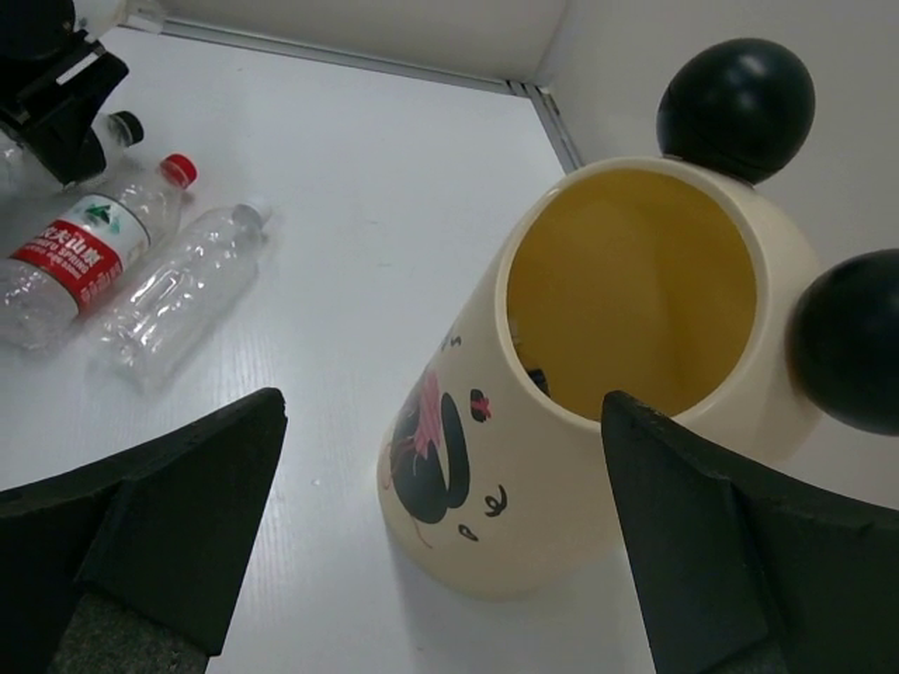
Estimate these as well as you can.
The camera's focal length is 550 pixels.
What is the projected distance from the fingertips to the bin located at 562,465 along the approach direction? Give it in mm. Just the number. 45
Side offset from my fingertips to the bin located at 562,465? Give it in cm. right: 6
